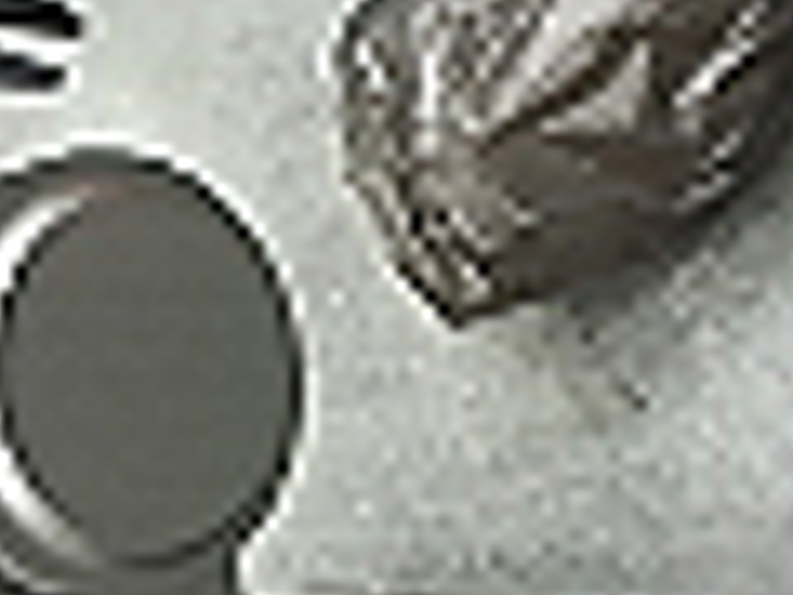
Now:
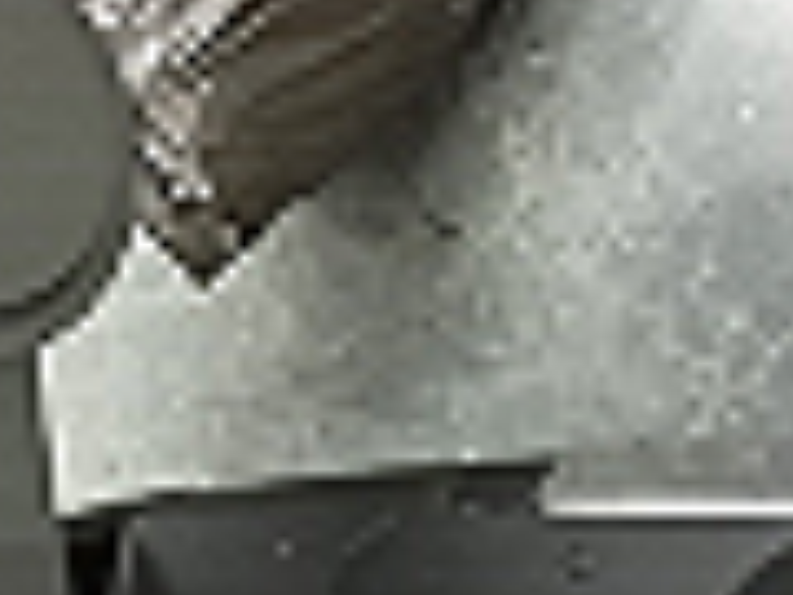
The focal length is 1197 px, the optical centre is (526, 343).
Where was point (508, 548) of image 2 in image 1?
out of view
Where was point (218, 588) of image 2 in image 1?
out of view
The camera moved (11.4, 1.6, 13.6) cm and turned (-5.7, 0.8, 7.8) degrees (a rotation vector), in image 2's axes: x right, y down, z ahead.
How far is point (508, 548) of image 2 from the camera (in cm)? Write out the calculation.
In image 1: out of view, so can't triangulate
Estimated depth ≈ 33.1 cm
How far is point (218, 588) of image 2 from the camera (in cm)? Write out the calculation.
In image 1: out of view, so can't triangulate
Estimated depth ≈ 48.0 cm
